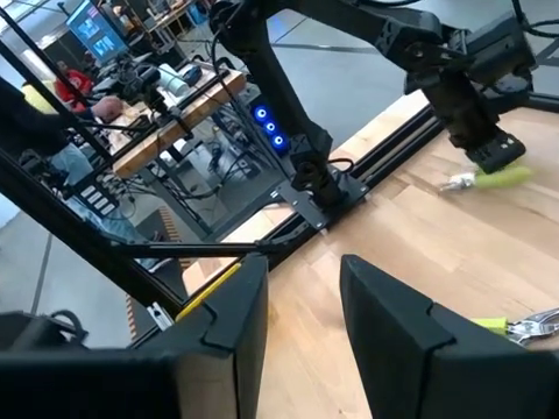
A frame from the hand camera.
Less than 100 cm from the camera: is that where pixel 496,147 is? yes
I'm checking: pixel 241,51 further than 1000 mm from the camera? no
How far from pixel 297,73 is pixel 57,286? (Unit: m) 2.986 m
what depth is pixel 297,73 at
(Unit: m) 3.843 m
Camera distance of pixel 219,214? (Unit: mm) 2222 mm
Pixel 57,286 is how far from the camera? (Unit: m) 3.182 m
